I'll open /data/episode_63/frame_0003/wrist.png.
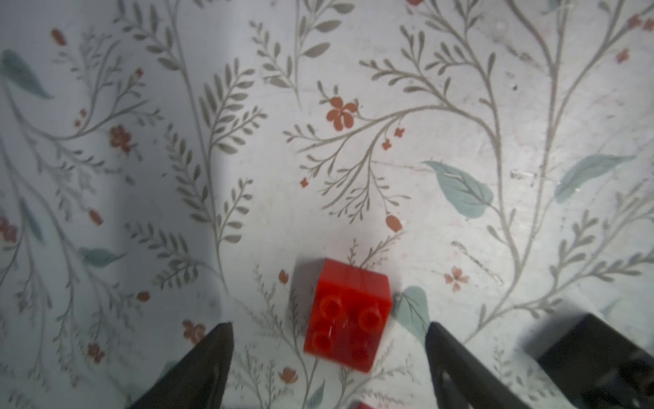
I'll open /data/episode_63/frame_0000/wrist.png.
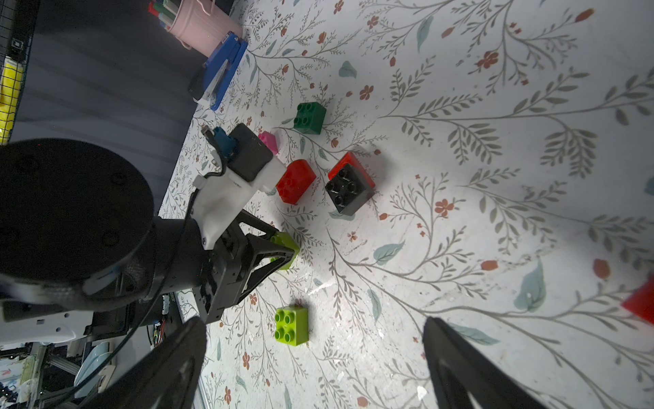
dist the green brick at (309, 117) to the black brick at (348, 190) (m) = 0.12
